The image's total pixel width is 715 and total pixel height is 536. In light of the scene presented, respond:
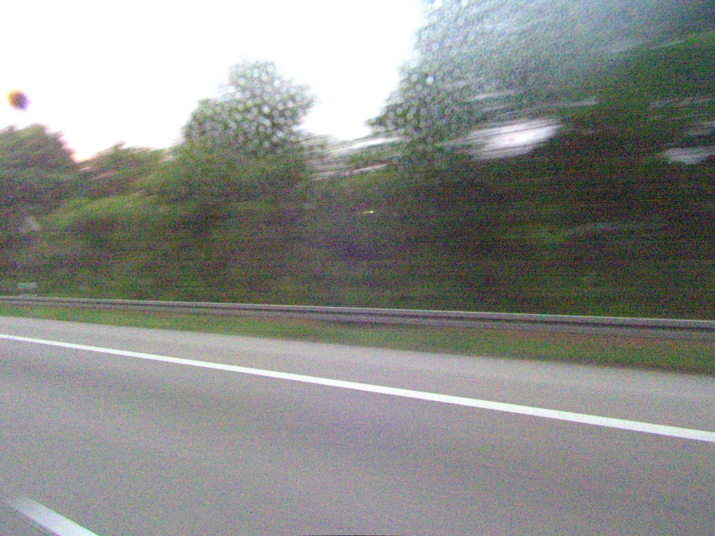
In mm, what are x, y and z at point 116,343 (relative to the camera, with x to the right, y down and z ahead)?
(-5696, 1706, 10222)

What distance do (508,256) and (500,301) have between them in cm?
181

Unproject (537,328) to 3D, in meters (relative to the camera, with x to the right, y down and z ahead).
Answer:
(3.28, 1.05, 8.01)

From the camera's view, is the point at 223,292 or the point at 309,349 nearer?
the point at 309,349

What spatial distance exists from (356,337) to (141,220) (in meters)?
16.2

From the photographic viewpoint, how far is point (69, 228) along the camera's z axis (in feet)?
84.8

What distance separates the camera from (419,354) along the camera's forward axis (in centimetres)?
848

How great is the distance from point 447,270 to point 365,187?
4.09m

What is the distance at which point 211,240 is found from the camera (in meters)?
18.5

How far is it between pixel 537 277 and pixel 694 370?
5122mm

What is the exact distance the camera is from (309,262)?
51.1 ft

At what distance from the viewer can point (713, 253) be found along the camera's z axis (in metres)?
11.5

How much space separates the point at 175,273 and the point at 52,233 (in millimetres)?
13028

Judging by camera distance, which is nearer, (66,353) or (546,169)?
(66,353)

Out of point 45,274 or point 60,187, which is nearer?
point 45,274

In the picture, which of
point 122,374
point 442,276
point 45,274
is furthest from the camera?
point 45,274

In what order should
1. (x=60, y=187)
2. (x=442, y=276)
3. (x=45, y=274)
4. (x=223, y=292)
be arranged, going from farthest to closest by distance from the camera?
(x=60, y=187) > (x=45, y=274) > (x=223, y=292) > (x=442, y=276)

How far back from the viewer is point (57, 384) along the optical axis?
20.6ft

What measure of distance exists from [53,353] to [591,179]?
1346 cm

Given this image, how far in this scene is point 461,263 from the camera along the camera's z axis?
527 inches

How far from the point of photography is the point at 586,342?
1026cm

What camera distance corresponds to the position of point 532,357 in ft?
26.4

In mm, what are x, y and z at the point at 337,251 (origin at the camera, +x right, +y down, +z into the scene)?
(-743, -575, 15921)
